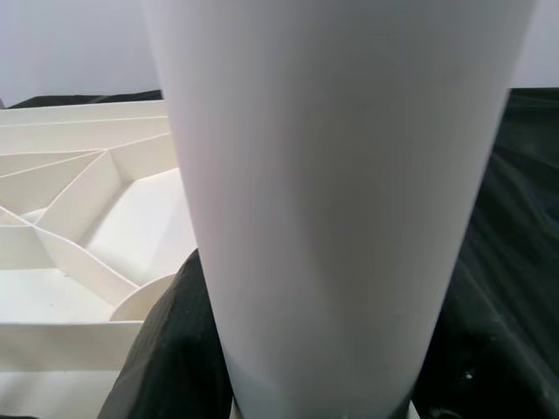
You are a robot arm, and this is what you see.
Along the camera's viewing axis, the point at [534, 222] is 31.6 centimetres out.
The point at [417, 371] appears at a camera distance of 6.1 centimetres.
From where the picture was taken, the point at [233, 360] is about 6.0 centimetres away.
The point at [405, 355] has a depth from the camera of 5.6 centimetres.
